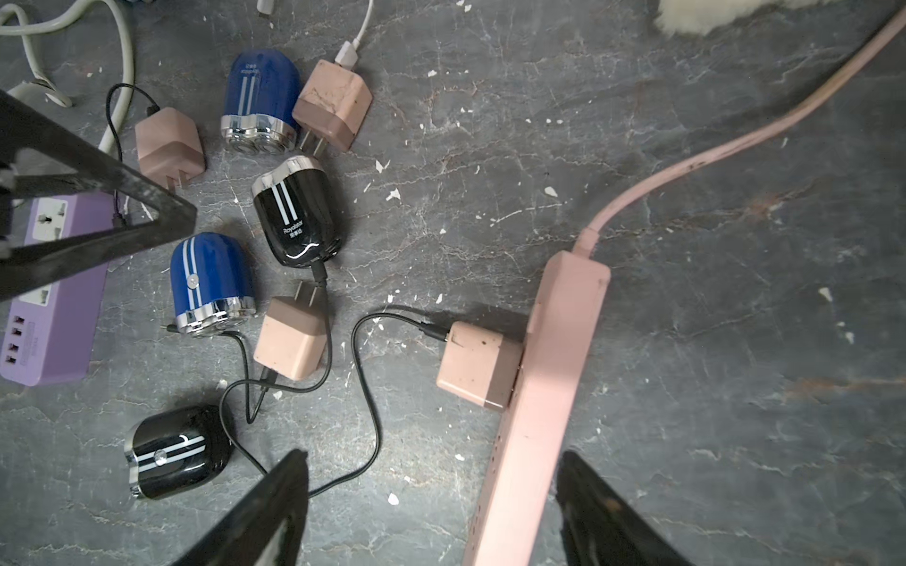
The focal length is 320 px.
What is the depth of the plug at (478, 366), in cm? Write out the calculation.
Real size ≈ 4.1 cm
Edges: (469, 400), (488, 330)
Apparent size = √((488 - 469)² + (400 - 330)²) = 73 px
Depth = focal length × real size / apparent size = 320 × 4.1 / 73 = 18.0 cm
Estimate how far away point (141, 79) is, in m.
0.29
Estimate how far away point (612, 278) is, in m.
0.21
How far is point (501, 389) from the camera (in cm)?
18.8
